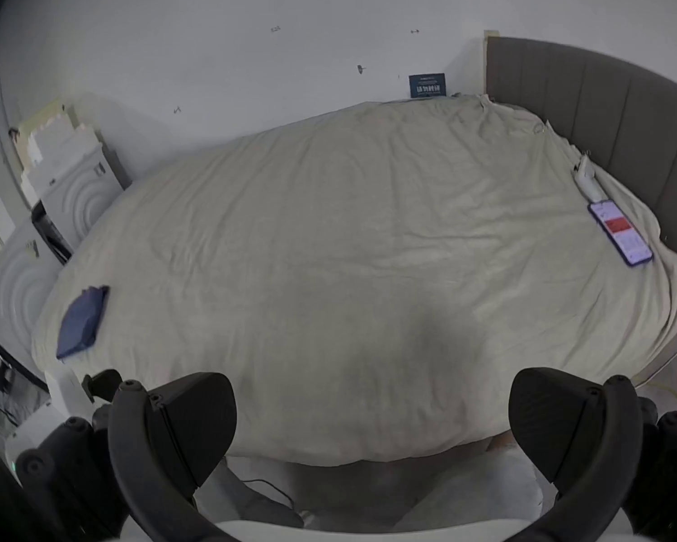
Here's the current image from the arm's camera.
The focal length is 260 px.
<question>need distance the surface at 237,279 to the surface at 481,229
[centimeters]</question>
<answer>42.7 centimeters.</answer>
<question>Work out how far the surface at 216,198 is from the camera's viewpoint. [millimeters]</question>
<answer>654 millimeters.</answer>
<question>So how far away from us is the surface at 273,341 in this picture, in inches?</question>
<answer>13.6 inches.</answer>
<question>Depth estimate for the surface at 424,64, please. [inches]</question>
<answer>34.4 inches.</answer>
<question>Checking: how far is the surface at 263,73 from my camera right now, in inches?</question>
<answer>36.8 inches.</answer>
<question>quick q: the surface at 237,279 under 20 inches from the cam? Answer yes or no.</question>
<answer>Yes.</answer>
